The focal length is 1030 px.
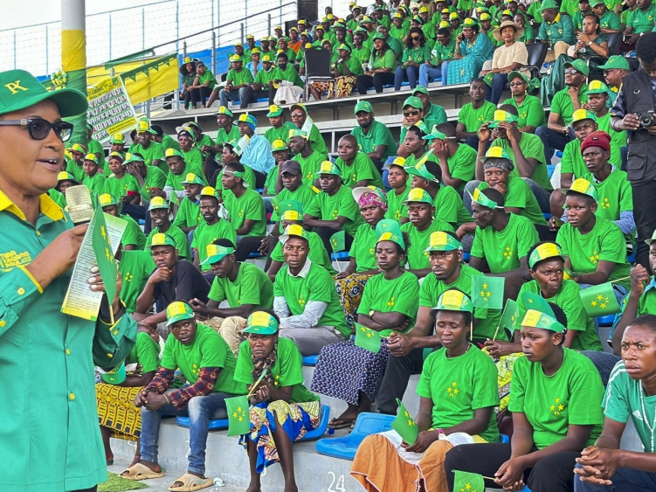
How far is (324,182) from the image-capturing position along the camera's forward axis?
1030cm

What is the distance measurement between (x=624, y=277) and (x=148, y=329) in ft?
12.7

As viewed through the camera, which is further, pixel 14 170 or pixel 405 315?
pixel 405 315

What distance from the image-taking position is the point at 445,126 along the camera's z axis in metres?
11.7

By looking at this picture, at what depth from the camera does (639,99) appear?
7608mm

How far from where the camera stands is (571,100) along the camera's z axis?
1085cm

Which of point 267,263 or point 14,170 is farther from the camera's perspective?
point 267,263

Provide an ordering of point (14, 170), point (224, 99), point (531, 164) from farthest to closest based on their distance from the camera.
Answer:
point (224, 99)
point (531, 164)
point (14, 170)

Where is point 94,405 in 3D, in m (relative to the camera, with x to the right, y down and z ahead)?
(-0.51, 0.35, 2.25)

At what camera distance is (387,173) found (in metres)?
11.0

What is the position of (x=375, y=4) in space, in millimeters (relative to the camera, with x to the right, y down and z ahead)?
(905, -4640, 19879)

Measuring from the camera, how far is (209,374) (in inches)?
281

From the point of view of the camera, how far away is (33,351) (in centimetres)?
209

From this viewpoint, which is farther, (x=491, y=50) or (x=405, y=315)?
(x=491, y=50)

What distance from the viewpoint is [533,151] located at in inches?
386

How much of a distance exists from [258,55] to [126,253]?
32.2 ft

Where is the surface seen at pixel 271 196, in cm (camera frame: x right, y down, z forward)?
(-69, -61, 1249)

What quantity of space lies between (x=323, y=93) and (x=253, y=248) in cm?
668

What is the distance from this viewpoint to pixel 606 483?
175 inches

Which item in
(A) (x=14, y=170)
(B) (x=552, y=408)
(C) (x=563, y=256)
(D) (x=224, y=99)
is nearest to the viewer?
(A) (x=14, y=170)

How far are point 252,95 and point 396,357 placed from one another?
38.5ft

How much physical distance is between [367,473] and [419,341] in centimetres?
127

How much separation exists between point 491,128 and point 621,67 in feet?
4.39
